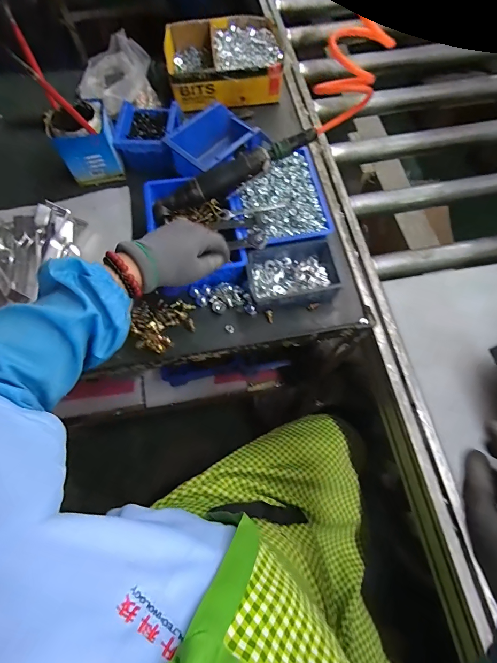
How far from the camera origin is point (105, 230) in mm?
591

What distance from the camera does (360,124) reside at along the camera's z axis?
3.389 ft

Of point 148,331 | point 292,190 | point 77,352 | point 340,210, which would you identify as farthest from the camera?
point 340,210

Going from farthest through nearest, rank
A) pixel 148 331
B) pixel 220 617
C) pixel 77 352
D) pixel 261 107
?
pixel 261 107 → pixel 148 331 → pixel 77 352 → pixel 220 617

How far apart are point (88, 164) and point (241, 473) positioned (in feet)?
2.008

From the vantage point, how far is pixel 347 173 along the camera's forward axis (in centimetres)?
102.8

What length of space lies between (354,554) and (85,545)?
0.570 m

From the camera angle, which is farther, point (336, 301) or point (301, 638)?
point (336, 301)

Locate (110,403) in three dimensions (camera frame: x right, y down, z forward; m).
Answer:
(-0.401, 0.211, 0.946)

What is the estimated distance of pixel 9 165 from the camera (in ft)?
2.325

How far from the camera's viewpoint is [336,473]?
57.1 cm

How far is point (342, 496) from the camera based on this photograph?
1.903 feet

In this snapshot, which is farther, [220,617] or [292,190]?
[292,190]

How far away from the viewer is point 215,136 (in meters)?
0.651

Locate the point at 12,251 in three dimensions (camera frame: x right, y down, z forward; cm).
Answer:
(-39.8, -13.5, 54.7)

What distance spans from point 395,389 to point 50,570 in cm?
46.9

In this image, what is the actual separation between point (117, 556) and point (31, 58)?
2.272ft

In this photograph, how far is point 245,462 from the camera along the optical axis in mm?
561

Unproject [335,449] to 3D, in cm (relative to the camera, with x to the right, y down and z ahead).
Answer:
(16.2, 21.8, 60.1)

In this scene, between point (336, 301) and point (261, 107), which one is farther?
point (261, 107)

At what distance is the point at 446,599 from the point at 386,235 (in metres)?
0.943

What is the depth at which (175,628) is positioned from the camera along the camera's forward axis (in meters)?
0.181

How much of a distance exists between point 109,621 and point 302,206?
1.782 feet
